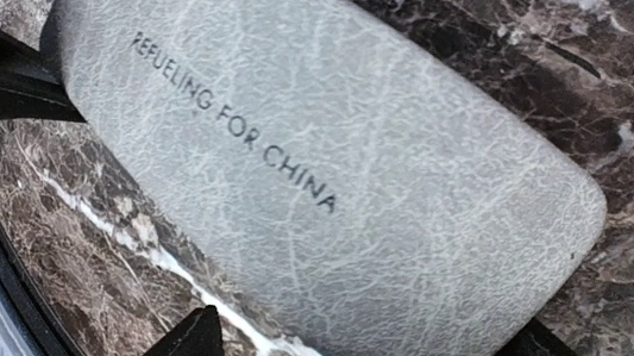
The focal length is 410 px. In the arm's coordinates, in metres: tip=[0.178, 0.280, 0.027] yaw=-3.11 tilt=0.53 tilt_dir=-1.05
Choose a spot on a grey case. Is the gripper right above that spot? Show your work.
Grey case: at (363, 191)
Spot straight below the gripper: (357, 333)
Gap right in the image ≈ 0.006 m
Gap up in the image ≈ 0.040 m
Image right, in the arm's axes = (cos(yaw), sin(yaw)) = (cos(-3.11), sin(-3.11)) = (-1.000, -0.032)
Image up, in the arm's axes = (-sin(yaw), cos(yaw)) = (0.032, -1.000)
Move = gap right * image right + gap up * image up = 0.006 * (-1.000, -0.032) + 0.040 * (0.032, -1.000) = (-0.005, -0.040) m
New position = tip + move = (0.178, 0.280) + (-0.005, -0.040) = (0.173, 0.240) m
Distance to move = sqrt((-0.005)^2 + (-0.040)^2) = 0.040 m
Lined up (within 0.02 m)? 0.040 >= 0.02, so no
